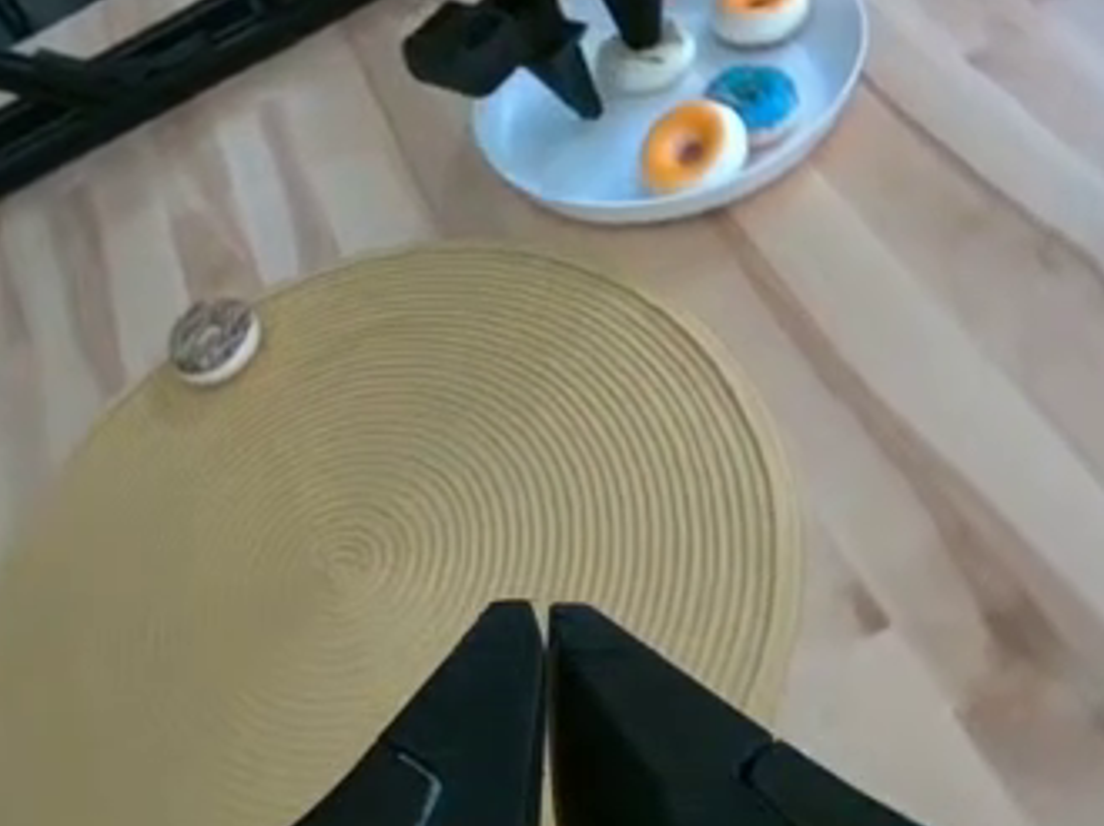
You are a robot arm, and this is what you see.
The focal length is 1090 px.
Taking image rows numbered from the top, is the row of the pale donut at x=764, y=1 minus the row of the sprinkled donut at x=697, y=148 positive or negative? negative
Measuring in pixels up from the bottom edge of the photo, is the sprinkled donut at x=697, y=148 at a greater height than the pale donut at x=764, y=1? no
